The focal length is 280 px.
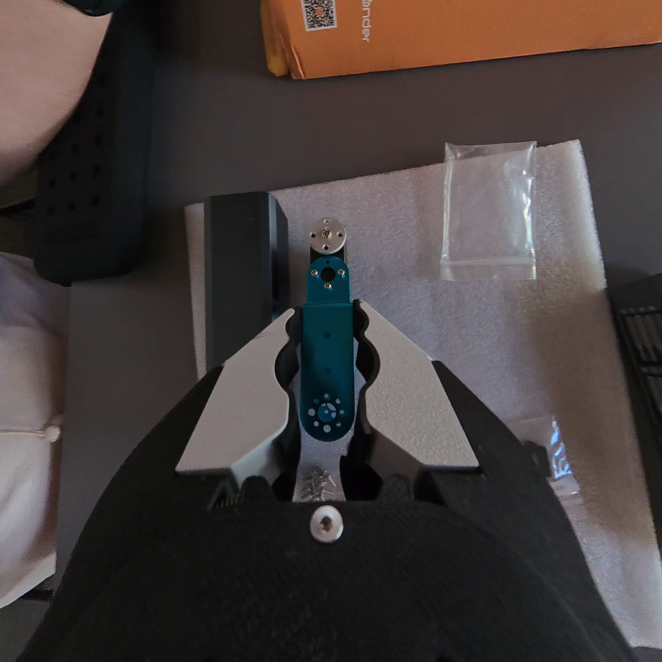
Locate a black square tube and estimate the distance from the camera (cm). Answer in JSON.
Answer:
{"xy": [243, 272], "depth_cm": 15.6}

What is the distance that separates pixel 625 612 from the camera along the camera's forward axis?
16.4 cm

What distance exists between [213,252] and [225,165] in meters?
0.100

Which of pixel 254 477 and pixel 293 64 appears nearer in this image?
pixel 254 477

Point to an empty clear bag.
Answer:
(489, 211)

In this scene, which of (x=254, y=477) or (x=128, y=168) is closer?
(x=254, y=477)

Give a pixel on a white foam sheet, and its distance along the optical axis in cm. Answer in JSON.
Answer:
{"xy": [448, 340], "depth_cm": 18.6}

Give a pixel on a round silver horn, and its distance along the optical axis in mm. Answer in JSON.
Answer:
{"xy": [328, 236], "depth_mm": 139}

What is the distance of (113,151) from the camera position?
188mm

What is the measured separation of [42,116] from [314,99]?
18.4cm

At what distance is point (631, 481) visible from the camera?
6.63 inches

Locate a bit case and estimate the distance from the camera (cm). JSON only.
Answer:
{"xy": [641, 340], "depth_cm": 16.5}

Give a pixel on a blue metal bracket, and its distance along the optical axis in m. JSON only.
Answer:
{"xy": [326, 361], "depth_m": 0.131}

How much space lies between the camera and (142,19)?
8.02 inches

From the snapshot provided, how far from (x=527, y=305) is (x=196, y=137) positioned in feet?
0.896

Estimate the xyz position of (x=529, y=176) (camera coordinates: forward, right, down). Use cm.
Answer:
(18.3, 13.1, -10.2)

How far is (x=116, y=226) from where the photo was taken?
0.187 metres

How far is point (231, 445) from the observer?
2.69 inches

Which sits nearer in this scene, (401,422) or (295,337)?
(401,422)

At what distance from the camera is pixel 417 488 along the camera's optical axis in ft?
0.214

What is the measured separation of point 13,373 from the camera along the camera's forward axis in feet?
0.702

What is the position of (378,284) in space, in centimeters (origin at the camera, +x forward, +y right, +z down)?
(19.3, 3.3, -3.2)

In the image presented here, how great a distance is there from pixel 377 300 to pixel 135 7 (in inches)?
10.87
